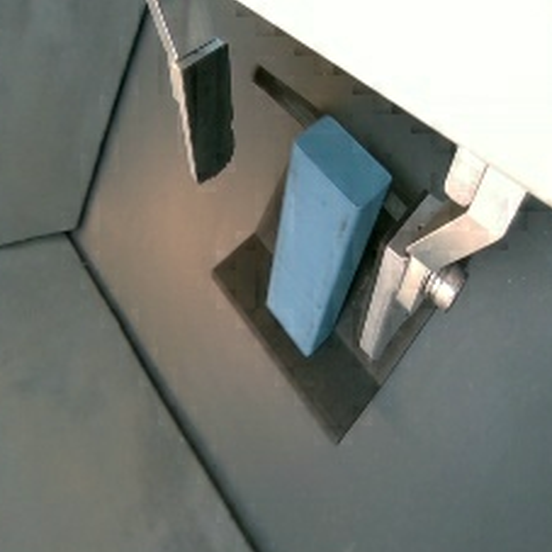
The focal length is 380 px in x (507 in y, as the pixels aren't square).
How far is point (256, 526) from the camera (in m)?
0.307
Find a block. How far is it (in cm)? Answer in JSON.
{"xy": [336, 190], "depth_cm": 16.1}
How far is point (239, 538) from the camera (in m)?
0.301
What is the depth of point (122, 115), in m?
0.351
